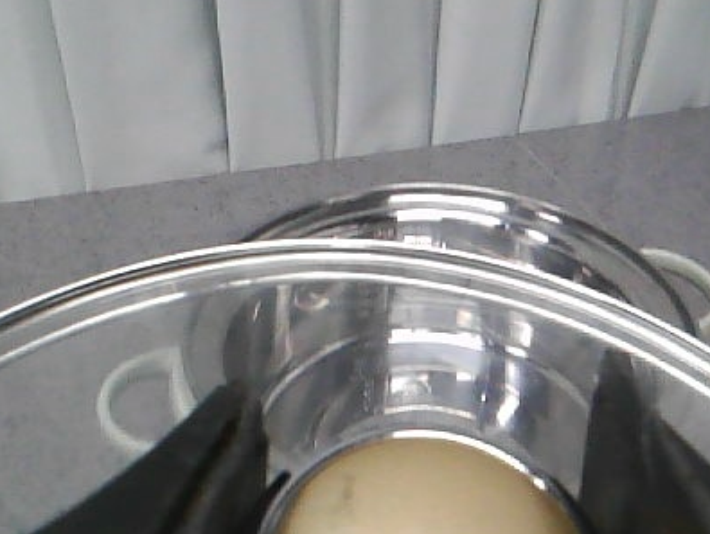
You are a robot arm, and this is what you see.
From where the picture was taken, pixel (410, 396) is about 8 in away.
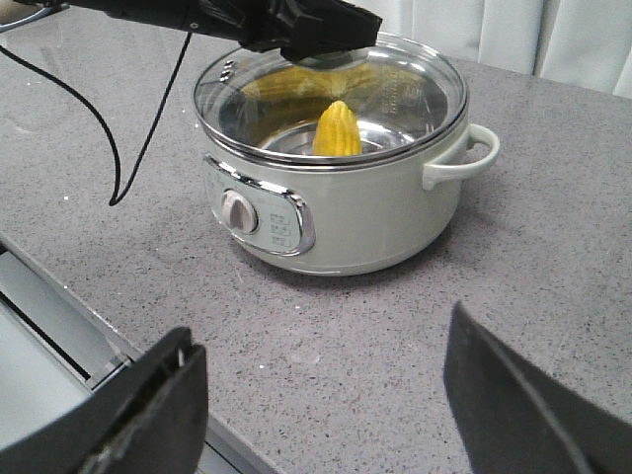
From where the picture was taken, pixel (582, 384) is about 14 in away.
